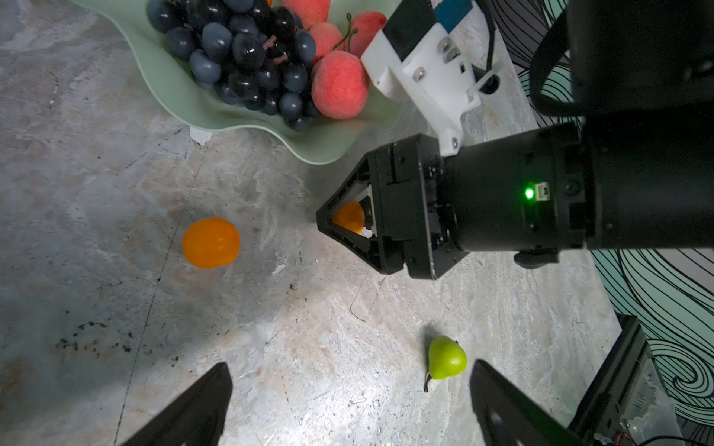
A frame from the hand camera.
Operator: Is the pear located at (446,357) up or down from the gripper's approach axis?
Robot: The gripper should go down.
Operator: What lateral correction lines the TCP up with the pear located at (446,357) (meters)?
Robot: About 0.084 meters right, I think.
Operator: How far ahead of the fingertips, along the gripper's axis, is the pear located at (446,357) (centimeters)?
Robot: 8.6 centimeters more.
